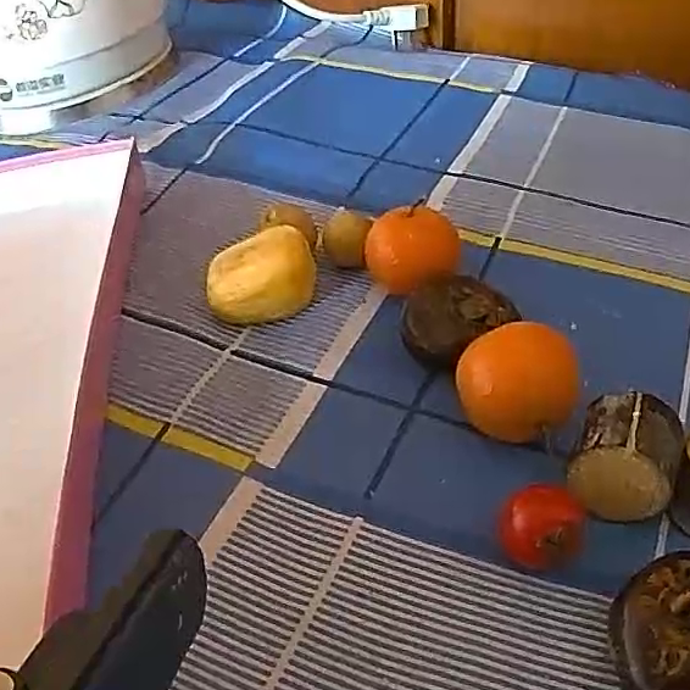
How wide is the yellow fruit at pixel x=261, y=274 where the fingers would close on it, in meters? 0.047 m
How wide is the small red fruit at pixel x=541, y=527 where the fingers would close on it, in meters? 0.025 m
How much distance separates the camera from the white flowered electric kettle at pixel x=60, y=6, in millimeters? 385 mm
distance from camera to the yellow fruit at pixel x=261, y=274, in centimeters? 28.7 cm
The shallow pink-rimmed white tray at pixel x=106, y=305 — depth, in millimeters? 270 mm
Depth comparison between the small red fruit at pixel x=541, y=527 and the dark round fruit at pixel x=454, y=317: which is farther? the dark round fruit
